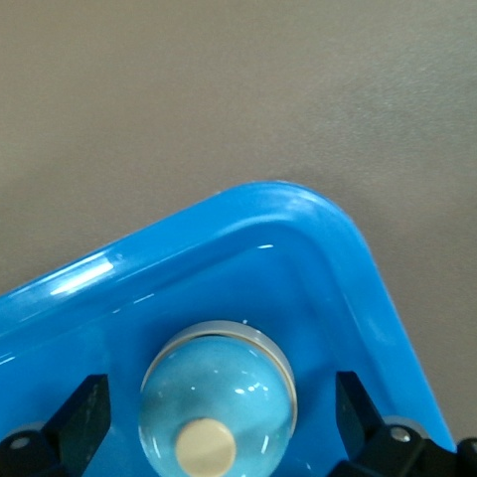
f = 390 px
Please find the distance between the blue bell @ (217, 397) and the gripper's fingertips. (in mm) No need to be exact.
38
